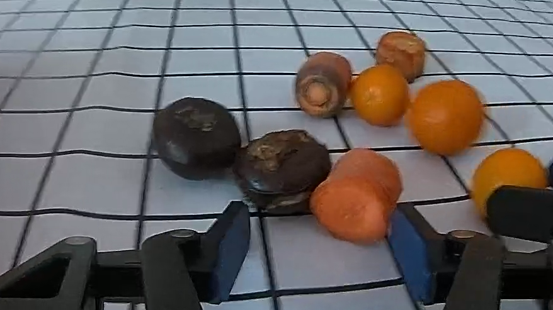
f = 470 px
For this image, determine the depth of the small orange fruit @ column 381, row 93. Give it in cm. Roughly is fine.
The small orange fruit @ column 381, row 93 sits about 23 cm away.

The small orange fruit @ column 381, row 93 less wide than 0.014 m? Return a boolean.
False

